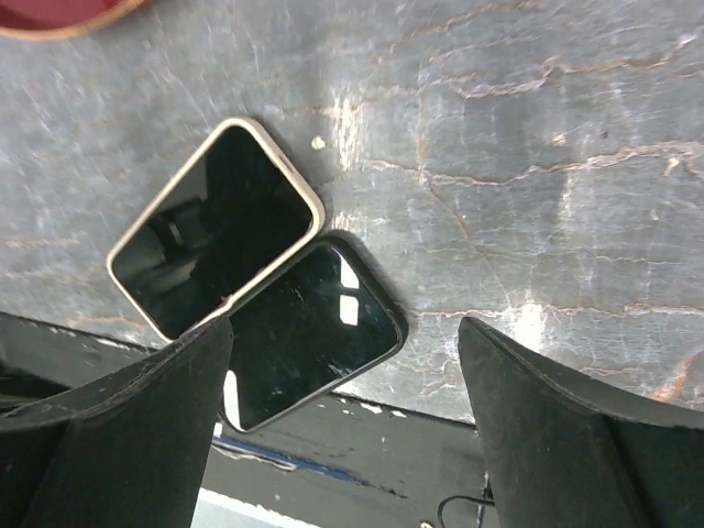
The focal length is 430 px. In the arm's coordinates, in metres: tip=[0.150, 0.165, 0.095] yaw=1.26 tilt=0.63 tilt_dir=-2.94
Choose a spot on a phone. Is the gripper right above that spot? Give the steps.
Phone: at (235, 213)
Where the gripper would land: (401, 255)
Offset right in the picture ≈ -0.091 m
Offset up in the picture ≈ 0.018 m
Picture right, in the arm's axes = (cos(yaw), sin(yaw)) = (cos(1.26), sin(1.26)) = (0.306, 0.952)
Picture up, in the arm's axes = (-sin(yaw), cos(yaw)) = (-0.952, 0.306)
Move = offset right · picture right + offset up · picture up = -0.091 · (0.306, 0.952) + 0.018 · (-0.952, 0.306) = (-0.045, -0.081) m
Target = tip + move = (0.150, 0.165) + (-0.045, -0.081) = (0.105, 0.084) m
Length of the move = √((-0.045)² + (-0.081)²) = 0.093 m
Lined up (within 0.02 m)? 0.093 ≥ 0.02, so no
